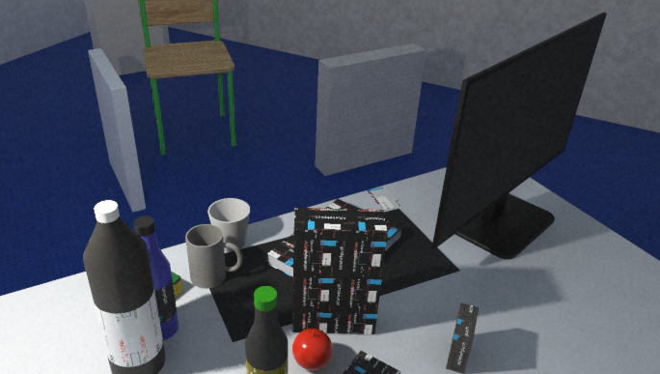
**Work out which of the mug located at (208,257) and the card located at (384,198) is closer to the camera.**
mug

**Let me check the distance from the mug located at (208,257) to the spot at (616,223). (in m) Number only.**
2.24

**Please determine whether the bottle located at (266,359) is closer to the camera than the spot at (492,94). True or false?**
true

